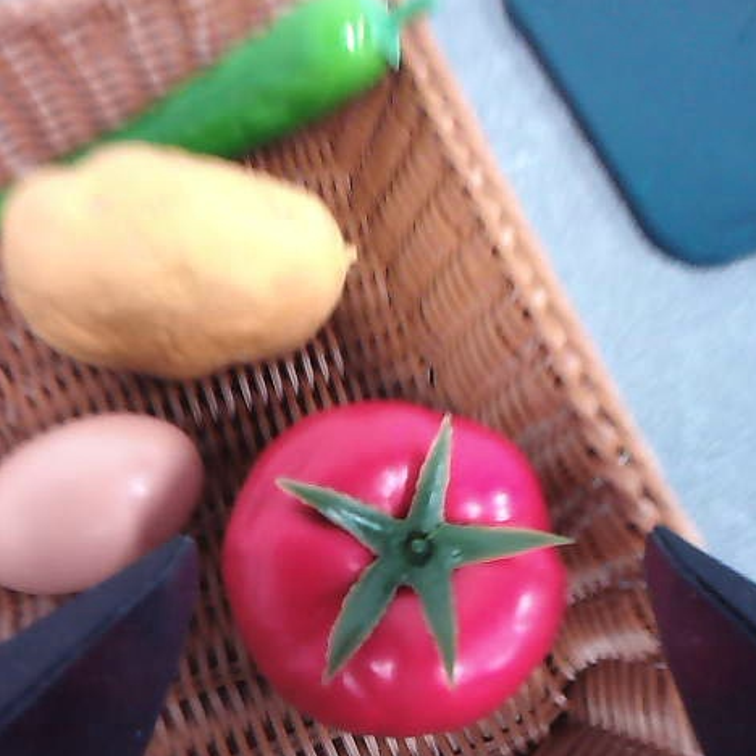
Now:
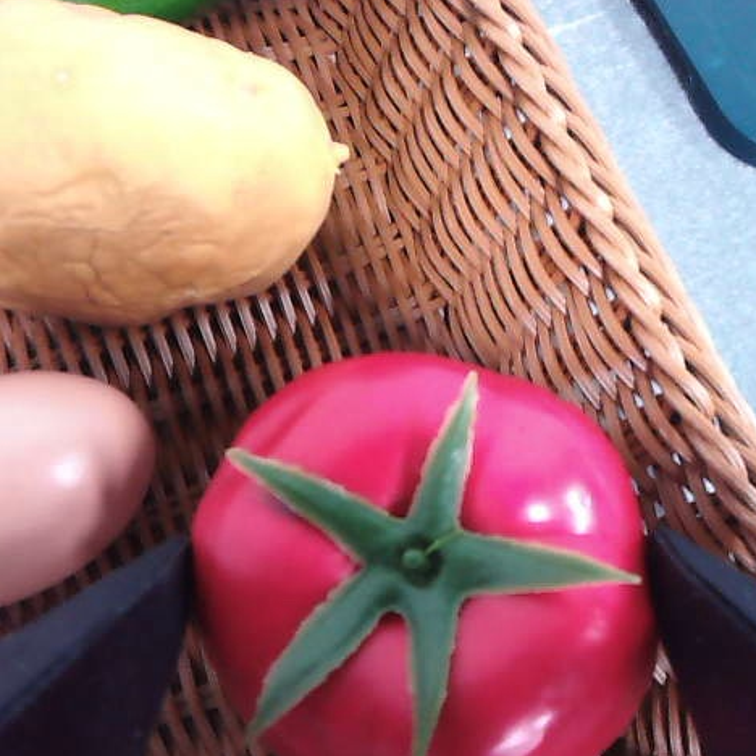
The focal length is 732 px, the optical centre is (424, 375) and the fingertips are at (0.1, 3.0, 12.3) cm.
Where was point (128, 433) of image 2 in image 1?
[185, 458]
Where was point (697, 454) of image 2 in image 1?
[607, 478]
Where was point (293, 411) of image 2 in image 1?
[311, 444]
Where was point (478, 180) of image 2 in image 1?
[454, 277]
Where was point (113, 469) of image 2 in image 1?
[173, 485]
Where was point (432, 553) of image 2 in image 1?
[428, 541]
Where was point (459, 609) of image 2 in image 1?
[451, 577]
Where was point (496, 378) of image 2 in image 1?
[465, 422]
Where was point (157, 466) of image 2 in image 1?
[203, 485]
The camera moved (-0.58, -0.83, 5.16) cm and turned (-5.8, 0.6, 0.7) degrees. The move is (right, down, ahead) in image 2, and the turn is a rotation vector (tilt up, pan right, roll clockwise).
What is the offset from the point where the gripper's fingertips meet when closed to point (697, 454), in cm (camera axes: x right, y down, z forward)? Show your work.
Match in image 1: (607, 478)
Lens distortion: small
Without the rotation = (607, 478) rotated by (5.8, -0.6, -0.7) degrees = (598, 401)
Shift in x = 598 - 697 = -99 px
Pixels from centre = 598 - 424 = 174 px
Depth = (focal length * move right - pixels from centre * move ahead) / shift = (732 * (-0.58) - 174 * 5.16) / (-99) = (-424.56 - 897.84) / (-99) = -1322.4 / (-99) = 13.4 cm
Right of the camera = (x - centre x) * depth / focal length = (697 - 424) * 13.4 / 732 = 5.0 cm
Down from the camera = (y - centre y) * depth / focal length = (454 - 375) * 13.4 / 732 = 1.4 cm
From the fingertips = (right, down, depth) - fingertips = (5.0, 1.4, 13.4) - (0.1, 3.0, 12.3) = (4.9, -1.6, 1.1) cm
Would closing now pinch that exact spot? maybe
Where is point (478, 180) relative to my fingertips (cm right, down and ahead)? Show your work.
Match in image 1: (454, 277)
Lens distortion: small
Without the rotation = (454, 277) rotated by (5.8, -0.6, -0.7) degrees = (445, 200)
Shift in x = 445 - 478 = -33 px
Pixels from centre = 445 - 424 = 21 px
Depth = (focal length * move right - pixels from centre * move ahead) / shift = (732 * (-0.58) - 21 * 5.16) / (-33) = (-424.56 - 108.36) / (-33) = -532.92 / (-33) = 16.1 cm
Right of the camera = (x - centre x) * depth / focal length = (478 - 424) * 16.1 / 732 = 1.2 cm
Down from the camera = (y - centre y) * depth / focal length = (180 - 375) * 16.1 / 732 = -4.3 cm
From the fingertips = (right, down, depth) - fingertips = (1.2, -4.3, 16.1) - (0.1, 3.0, 12.3) = (1.1, -7.3, 3.8) cm
Would closing now pinch that exact spot? no
